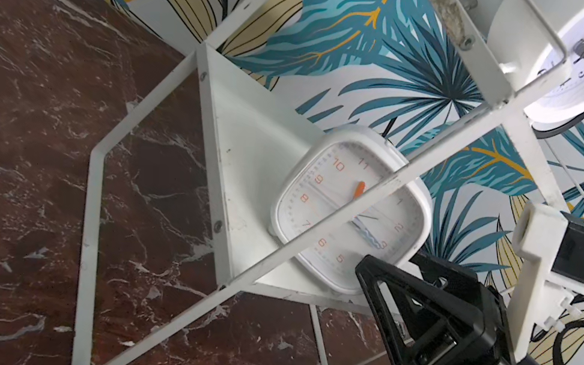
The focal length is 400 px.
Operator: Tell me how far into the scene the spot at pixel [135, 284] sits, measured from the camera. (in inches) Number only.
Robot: 15.3
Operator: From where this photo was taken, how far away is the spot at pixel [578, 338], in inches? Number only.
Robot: 25.6
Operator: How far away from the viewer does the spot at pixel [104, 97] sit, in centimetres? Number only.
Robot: 48.1
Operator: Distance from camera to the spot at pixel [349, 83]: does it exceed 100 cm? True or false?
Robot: False.
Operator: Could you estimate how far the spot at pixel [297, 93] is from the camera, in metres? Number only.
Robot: 0.784
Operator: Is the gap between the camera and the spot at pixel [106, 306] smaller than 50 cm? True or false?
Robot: True.
